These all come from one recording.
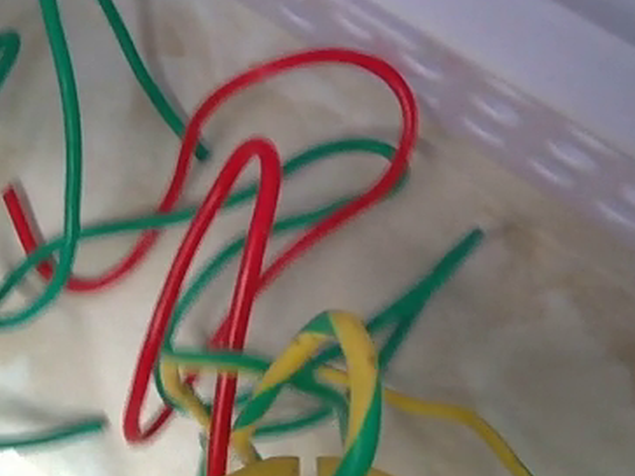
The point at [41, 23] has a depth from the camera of 0.17 m.
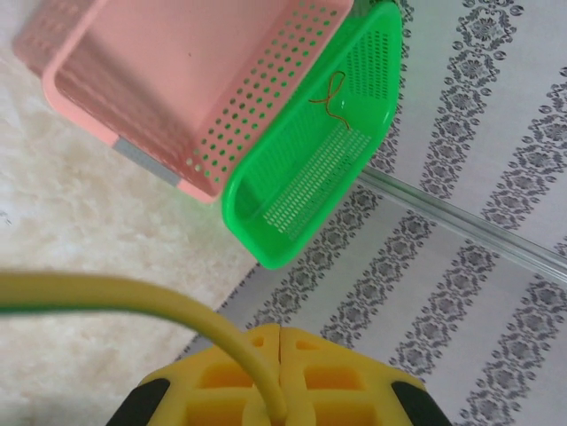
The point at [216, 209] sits 0.53 m from the camera.
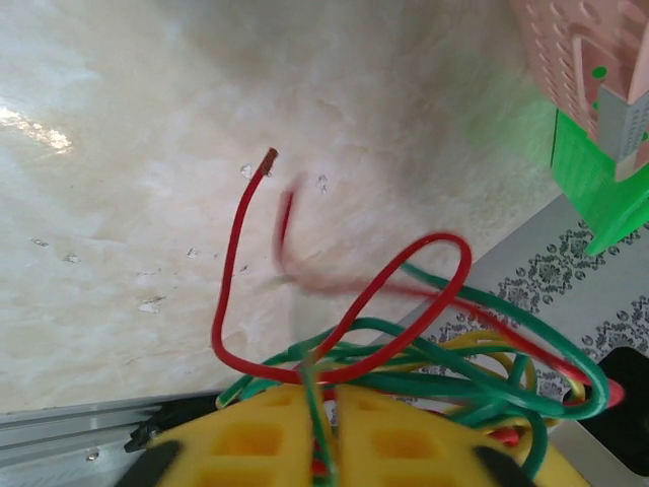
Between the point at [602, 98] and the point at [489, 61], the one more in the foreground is the point at [602, 98].
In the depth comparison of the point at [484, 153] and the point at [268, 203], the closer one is the point at [268, 203].
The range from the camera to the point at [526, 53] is 0.23 m.
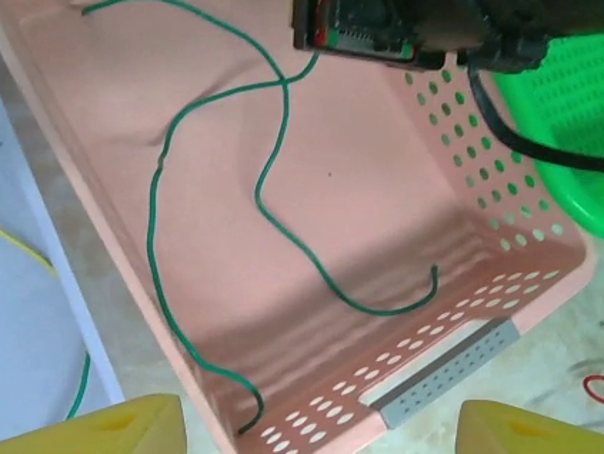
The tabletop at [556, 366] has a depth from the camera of 0.36 m.
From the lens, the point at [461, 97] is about 0.32 m away.
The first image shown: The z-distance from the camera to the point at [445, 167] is 0.16 m.
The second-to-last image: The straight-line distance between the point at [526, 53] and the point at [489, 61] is 0.03 m.
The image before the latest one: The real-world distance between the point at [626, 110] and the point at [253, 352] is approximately 0.32 m.
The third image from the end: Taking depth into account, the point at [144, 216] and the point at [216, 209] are 0.12 m apart.
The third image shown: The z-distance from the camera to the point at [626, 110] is 0.14 m.
